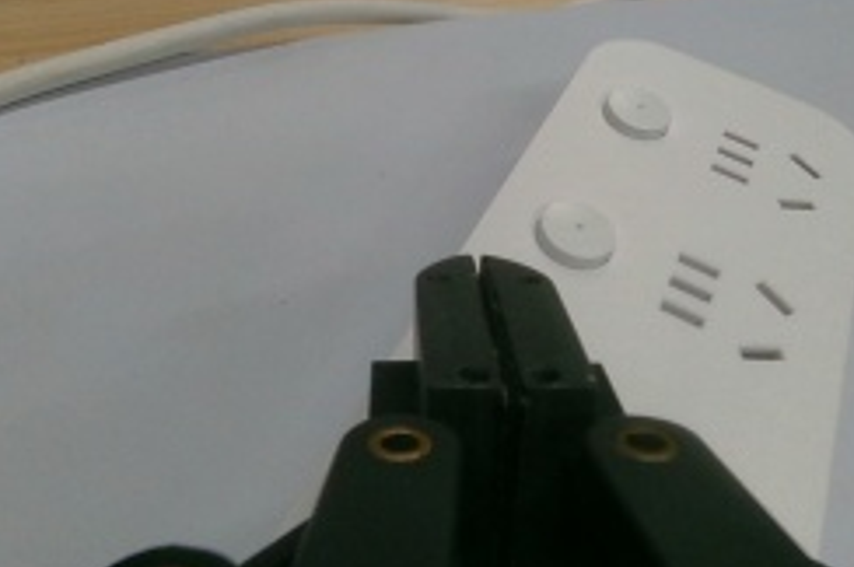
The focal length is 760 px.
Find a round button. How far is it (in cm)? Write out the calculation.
Position in the image: (575, 232)
Edges: (537, 236), (614, 236)
Size in the image = 614 − 537 = 77 px
True size ≈ 1.4 cm
Depth = focal length × true size / size in the image = 760 × 1.4 / 77 = 13.8 cm
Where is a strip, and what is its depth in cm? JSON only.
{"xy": [708, 236], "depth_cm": 14.3}
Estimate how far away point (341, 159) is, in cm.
18.8
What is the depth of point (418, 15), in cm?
22.9
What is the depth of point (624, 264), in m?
0.14
